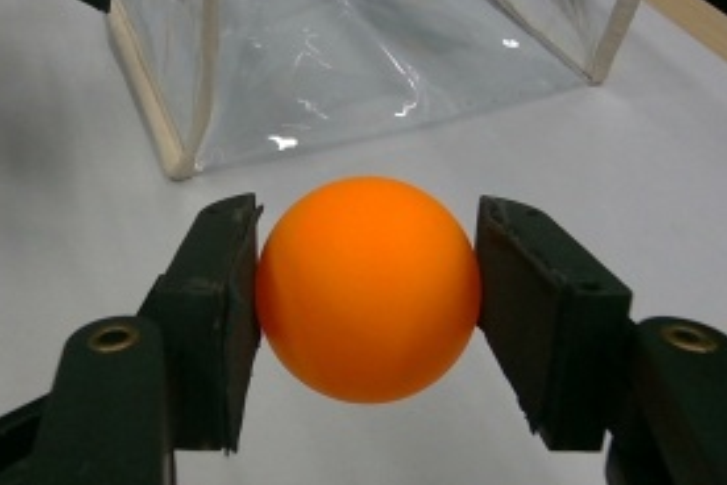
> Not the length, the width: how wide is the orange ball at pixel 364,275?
around 3.5 centimeters
